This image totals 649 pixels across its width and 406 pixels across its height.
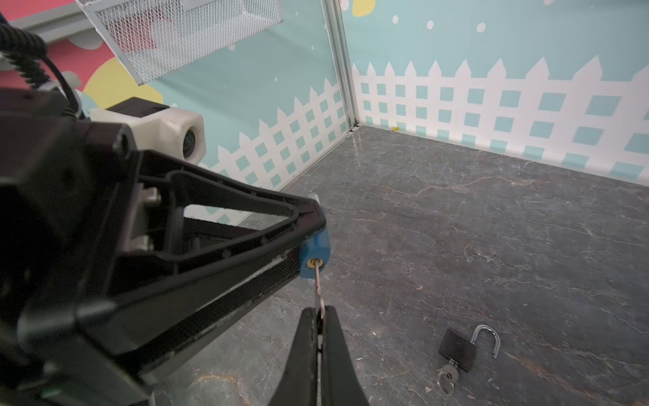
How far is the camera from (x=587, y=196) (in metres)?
0.355

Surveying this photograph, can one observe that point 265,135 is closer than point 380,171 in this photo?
No

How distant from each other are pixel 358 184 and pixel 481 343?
33.6cm

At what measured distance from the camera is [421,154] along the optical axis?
540mm

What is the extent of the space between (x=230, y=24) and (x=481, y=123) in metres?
0.530

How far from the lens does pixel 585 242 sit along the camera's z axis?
0.313m

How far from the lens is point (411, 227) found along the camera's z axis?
40.9cm

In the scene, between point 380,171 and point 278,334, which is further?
point 380,171

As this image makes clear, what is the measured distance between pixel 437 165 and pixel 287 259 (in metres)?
0.482

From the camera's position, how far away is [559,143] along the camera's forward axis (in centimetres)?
42.4

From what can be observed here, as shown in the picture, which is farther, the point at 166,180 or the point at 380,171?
the point at 380,171

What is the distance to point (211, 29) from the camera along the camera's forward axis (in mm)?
336

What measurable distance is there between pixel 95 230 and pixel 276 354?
33.5 cm

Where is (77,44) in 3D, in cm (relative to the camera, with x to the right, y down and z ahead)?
(-37.6, -21.8, 35.3)

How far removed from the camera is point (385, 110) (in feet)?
2.222

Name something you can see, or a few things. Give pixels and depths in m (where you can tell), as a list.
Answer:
- black padlock (456,348): 0.266 m
- thin key (317,287)

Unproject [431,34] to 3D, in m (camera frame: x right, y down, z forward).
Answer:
(0.239, -0.316, 0.480)

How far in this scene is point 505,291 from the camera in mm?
300
